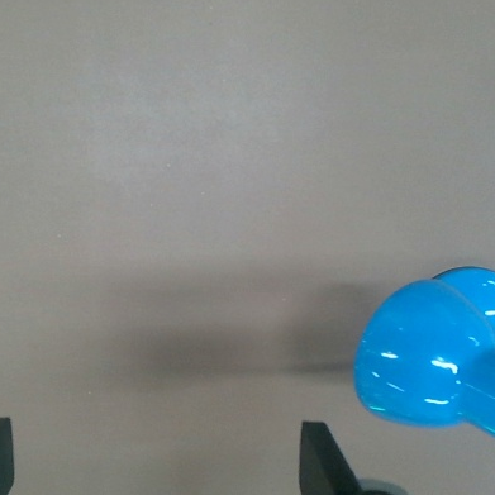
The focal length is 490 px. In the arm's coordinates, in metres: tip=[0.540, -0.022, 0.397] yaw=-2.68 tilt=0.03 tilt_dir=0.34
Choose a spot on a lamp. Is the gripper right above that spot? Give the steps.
Lamp: pixel (437, 365)
Where the gripper would land: (190, 266)
Gap right in the image ≈ 0.174 m
Gap up in the image ≈ -0.037 m
Image right, in the arm's axes = (cos(yaw), sin(yaw)) = (cos(-2.68), sin(-2.68)) = (-0.895, -0.445)
Image up, in the arm's axes = (-sin(yaw), cos(yaw)) = (0.445, -0.895)
Move = gap right × image right + gap up × image up = 0.174 × (-0.895, -0.445) + (-0.037) × (0.445, -0.895) = (-0.172, -0.044) m
Goal = tip + move = (0.540, -0.022) + (-0.172, -0.044) = (0.368, -0.066) m
Length of the move = √((-0.172)² + (-0.044)²) = 0.178 m
Lined up (within 0.02 m)? 0.178 ≥ 0.02, so no
